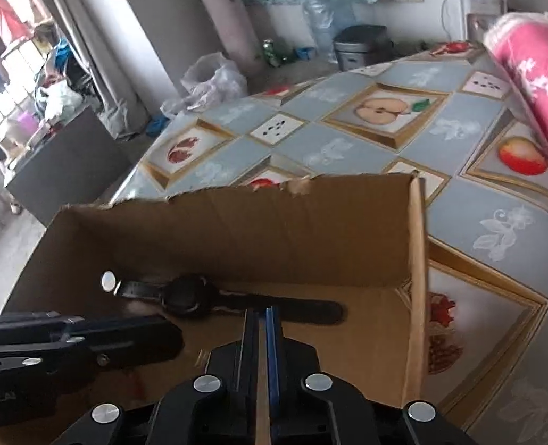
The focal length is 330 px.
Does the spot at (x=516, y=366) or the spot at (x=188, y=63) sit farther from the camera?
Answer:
the spot at (x=188, y=63)
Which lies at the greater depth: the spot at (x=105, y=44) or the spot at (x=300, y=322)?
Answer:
the spot at (x=105, y=44)
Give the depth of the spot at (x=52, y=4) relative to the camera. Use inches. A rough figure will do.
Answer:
approx. 42 inches
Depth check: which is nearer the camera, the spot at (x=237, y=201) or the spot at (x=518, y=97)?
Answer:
the spot at (x=237, y=201)
